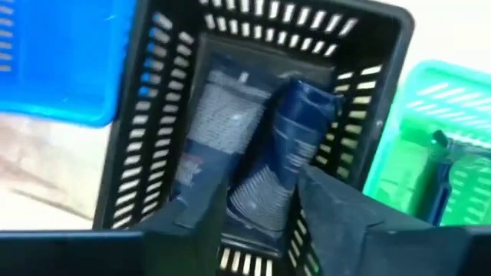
left or right of the gripper, the black basket at (345, 34)? Tell me briefly.

The black basket at (345, 34)? right.

How far forward along the approach axis does the black basket at (345, 34) sit relative to the gripper's fingertips? [centimetres] Tell me briefly.

3.4 cm more.

Along the hand's up/down axis, how far is the black basket at (345, 34) from the gripper's pointing line? [centimetres] Tell me briefly.

Target offset 6.0 cm up.

